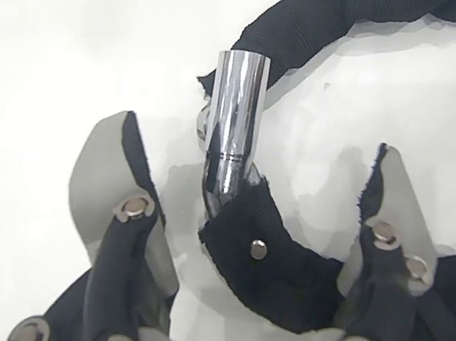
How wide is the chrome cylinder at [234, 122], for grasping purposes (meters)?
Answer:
About 0.018 meters across.
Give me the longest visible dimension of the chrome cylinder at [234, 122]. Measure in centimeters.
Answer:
Around 5.5 centimeters long.
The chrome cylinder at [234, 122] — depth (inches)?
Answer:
4.4 inches.
